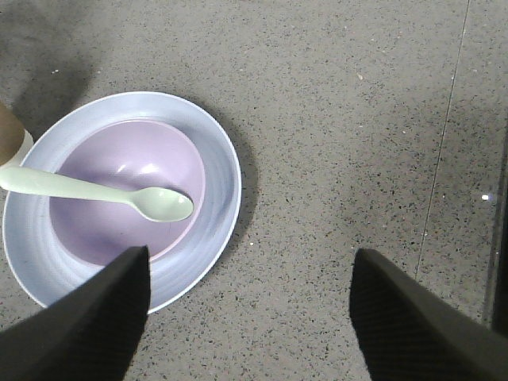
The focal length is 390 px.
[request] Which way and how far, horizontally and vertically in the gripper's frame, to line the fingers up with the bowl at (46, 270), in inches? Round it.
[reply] Left by 7 in, then down by 5 in.
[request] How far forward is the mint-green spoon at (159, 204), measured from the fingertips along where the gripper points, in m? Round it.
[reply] About 0.23 m.
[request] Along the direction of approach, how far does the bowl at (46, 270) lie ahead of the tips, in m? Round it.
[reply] About 0.20 m.
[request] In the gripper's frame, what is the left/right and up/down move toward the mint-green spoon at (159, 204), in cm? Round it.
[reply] Left by 8 cm, then down by 8 cm.
